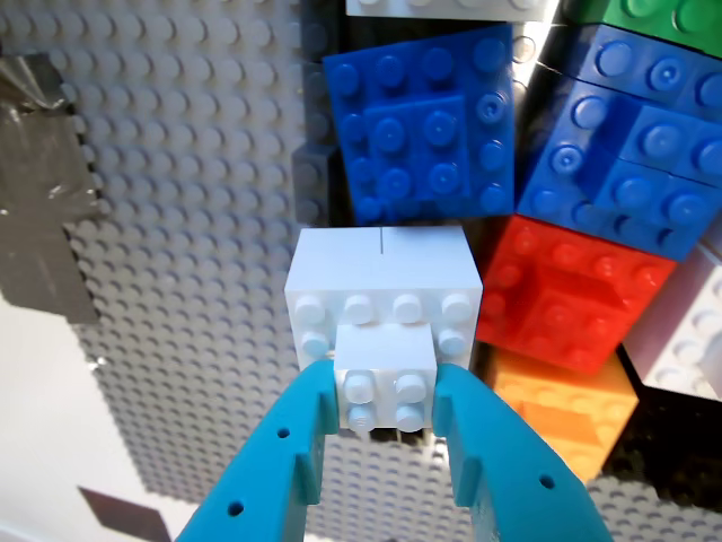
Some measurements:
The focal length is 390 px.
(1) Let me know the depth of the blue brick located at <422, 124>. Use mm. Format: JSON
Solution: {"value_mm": 60}
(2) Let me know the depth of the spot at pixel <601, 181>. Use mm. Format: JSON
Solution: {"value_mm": 60}
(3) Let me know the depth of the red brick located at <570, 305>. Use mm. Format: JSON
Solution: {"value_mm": 69}
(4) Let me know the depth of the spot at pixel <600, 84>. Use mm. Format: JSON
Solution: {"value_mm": 60}
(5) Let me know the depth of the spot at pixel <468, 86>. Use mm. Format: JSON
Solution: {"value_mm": 62}
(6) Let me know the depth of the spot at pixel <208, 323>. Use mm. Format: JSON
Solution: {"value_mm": 126}
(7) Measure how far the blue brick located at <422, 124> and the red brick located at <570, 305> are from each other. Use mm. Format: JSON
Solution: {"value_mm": 40}
